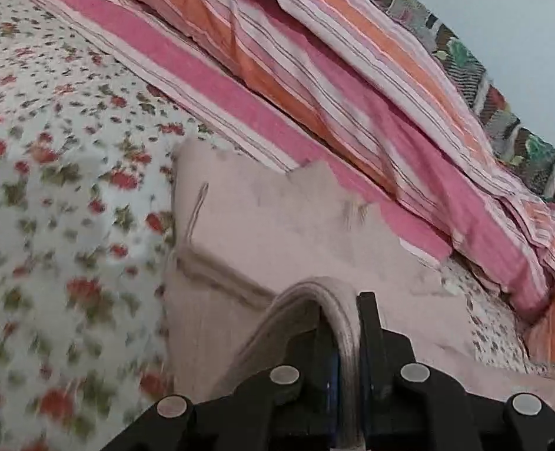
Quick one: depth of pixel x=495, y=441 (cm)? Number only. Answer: 5.8
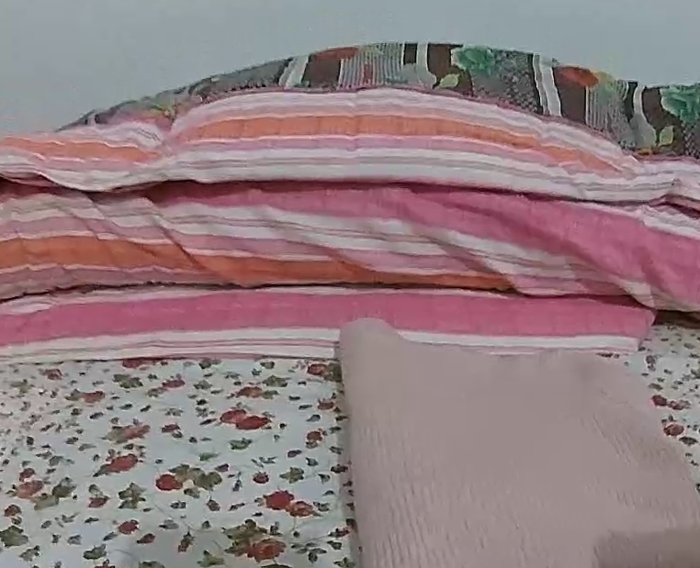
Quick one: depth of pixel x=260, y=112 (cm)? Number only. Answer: 59.0
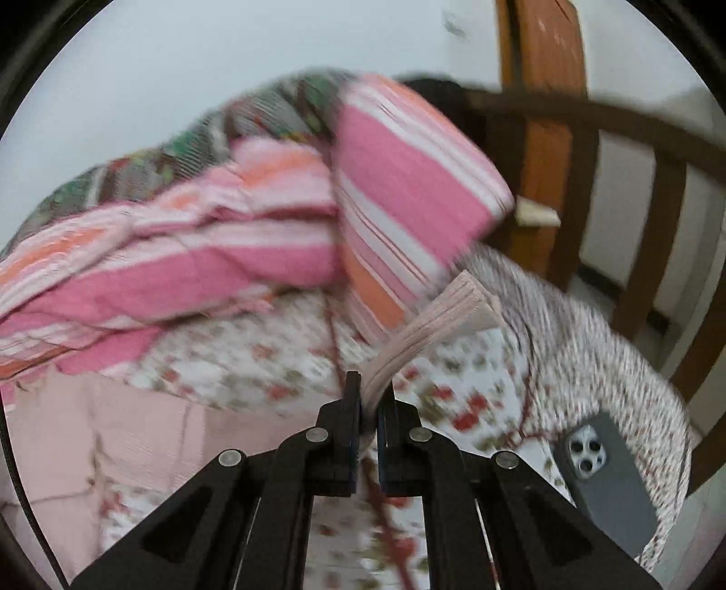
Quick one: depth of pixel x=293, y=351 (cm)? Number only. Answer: 30.1
